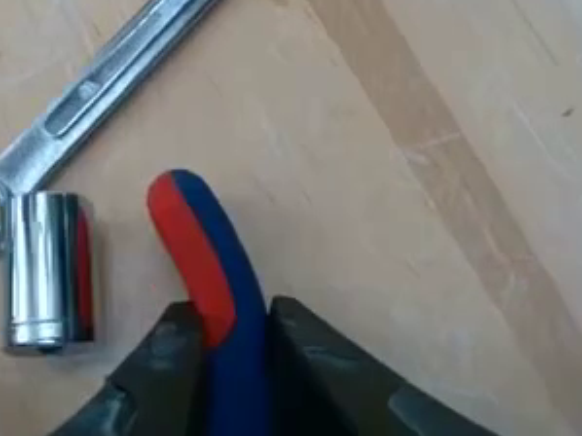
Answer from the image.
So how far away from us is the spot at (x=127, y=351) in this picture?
Roughly 0.090 m
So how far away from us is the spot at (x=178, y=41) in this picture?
Roughly 0.105 m
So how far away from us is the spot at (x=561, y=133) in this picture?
Roughly 0.105 m
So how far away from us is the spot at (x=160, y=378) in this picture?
Roughly 0.073 m
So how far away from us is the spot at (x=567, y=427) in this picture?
Roughly 0.093 m
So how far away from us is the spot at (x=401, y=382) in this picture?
Roughly 0.076 m
